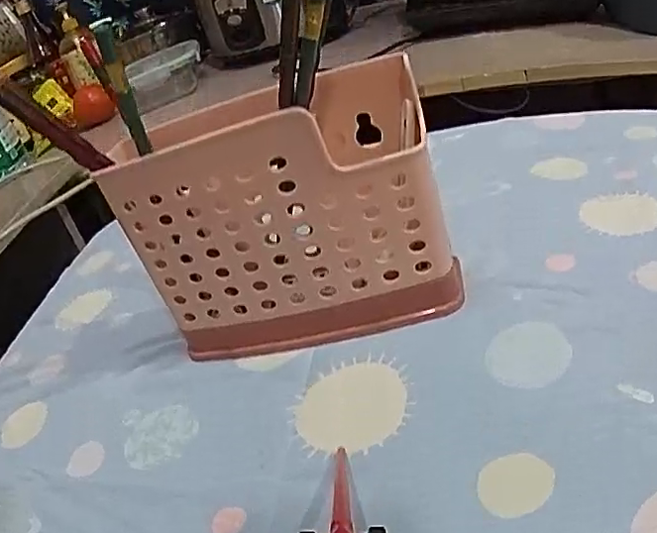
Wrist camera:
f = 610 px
Q: Estimate the true distance between the pink perforated utensil basket at (281,232) and pixel (340,435).
A: approx. 0.115m
Q: quick q: pixel (349,33) under 0.6m from the cam? Return a boolean.
A: false
Q: From the camera, how far is the pink perforated utensil basket at (281,232)?
A: approx. 0.339m
Q: How far into the scene is pixel (284,282), counting from the camera?
A: approx. 0.358m
